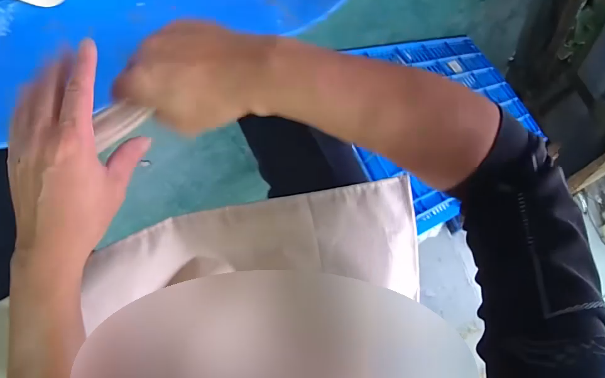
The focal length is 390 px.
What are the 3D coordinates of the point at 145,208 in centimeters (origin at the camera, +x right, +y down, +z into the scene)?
(-44.6, 6.3, 104.7)

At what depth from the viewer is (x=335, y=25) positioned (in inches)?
30.74

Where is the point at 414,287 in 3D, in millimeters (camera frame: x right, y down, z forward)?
(130, 111, 415)

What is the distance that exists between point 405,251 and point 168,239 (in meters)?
0.25

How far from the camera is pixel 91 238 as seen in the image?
0.799ft

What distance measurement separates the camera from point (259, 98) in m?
0.27

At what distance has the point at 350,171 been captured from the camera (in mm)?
433

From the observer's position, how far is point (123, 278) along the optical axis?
0.35 m

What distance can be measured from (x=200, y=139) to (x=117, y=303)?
0.60 meters

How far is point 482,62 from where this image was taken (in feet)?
3.44

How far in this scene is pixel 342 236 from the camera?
389mm

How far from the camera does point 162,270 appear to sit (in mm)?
379

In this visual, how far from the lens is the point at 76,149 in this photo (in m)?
0.22

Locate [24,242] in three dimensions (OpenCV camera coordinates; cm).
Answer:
(-18.9, 4.4, 21.8)
